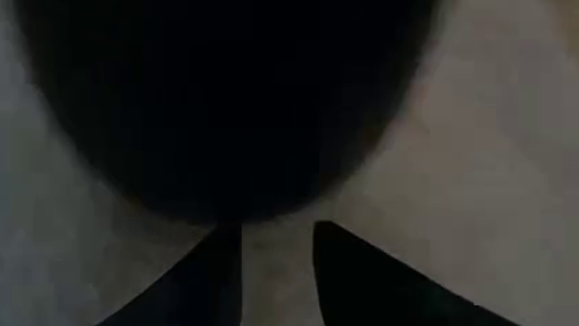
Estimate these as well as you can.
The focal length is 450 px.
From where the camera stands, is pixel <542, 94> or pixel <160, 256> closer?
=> pixel <160, 256>
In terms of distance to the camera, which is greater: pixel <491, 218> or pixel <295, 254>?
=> pixel <491, 218>
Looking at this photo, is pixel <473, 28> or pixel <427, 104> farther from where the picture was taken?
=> pixel <473, 28>
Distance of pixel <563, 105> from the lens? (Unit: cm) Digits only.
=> 21.1
